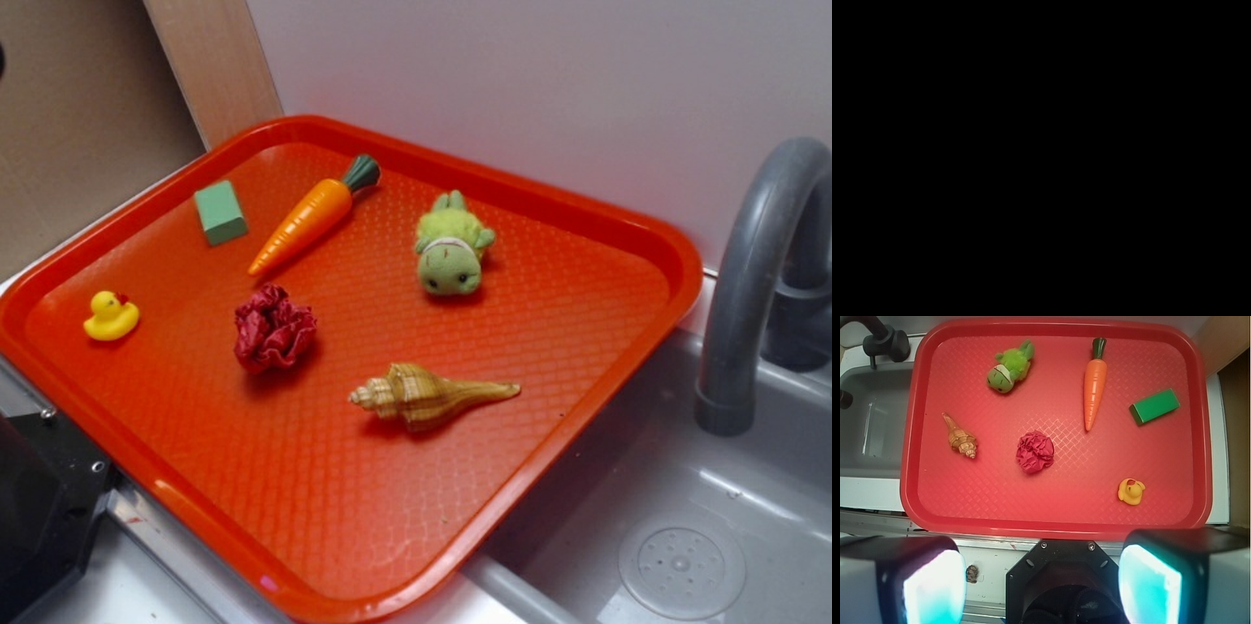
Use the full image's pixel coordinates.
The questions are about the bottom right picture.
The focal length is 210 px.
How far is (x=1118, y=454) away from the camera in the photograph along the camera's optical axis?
267 mm

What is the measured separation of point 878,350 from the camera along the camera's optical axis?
0.917 feet

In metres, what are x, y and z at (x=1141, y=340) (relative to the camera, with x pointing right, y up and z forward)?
(0.149, 0.187, 0.282)

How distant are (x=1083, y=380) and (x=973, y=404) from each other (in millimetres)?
149

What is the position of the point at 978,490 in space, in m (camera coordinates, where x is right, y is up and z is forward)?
(-0.072, -0.023, 0.270)

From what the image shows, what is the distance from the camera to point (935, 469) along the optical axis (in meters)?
0.276

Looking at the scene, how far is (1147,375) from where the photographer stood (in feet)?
0.908

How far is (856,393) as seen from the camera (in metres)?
0.315

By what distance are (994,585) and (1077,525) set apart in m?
0.132

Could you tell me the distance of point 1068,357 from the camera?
0.282 m

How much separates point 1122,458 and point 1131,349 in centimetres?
15.5

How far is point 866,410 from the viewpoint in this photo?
1.037 feet

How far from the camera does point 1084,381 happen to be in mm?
274

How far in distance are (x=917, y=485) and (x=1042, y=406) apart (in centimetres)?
19.6
